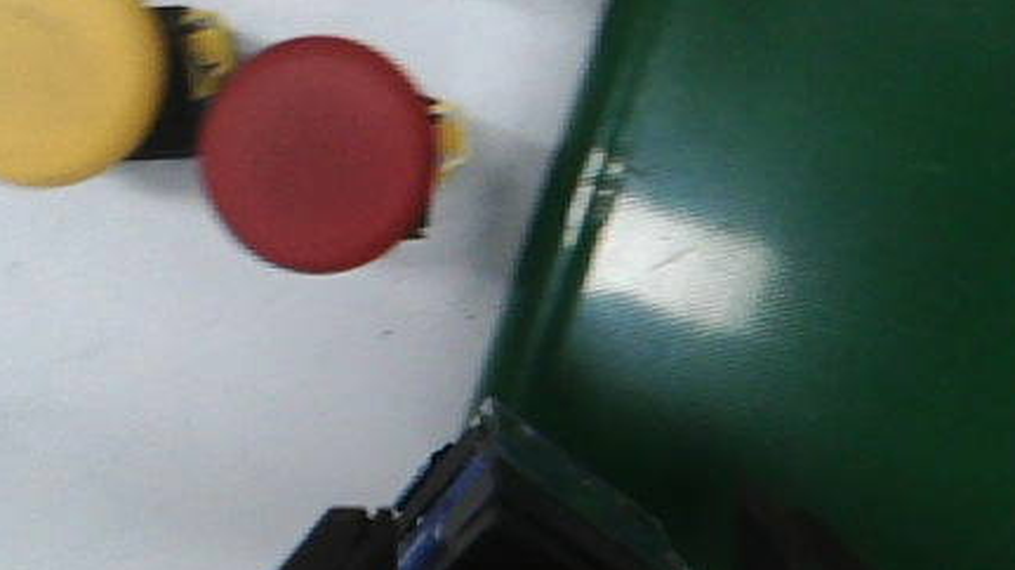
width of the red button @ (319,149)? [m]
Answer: That'd be about 0.037 m.
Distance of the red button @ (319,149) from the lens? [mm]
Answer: About 186 mm from the camera.
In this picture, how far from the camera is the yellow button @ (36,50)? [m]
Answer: Approximately 0.181 m.
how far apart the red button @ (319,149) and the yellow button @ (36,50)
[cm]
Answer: I get 4.5 cm.
